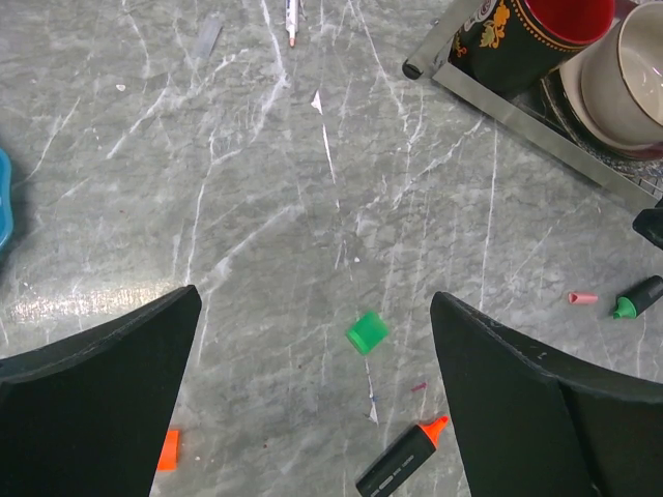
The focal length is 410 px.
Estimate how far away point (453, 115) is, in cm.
45.2
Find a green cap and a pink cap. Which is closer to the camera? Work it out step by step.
Green cap: pixel (369, 330), depth: about 35.3 cm
Pink cap: pixel (578, 299), depth: about 44.3 cm
Depths: 35.3 < 44.3
Closer to the camera: green cap
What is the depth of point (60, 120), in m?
0.327
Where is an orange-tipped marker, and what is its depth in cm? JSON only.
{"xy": [171, 458], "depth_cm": 29.4}
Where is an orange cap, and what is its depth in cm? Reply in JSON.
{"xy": [431, 430], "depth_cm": 35.3}
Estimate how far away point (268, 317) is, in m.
0.345
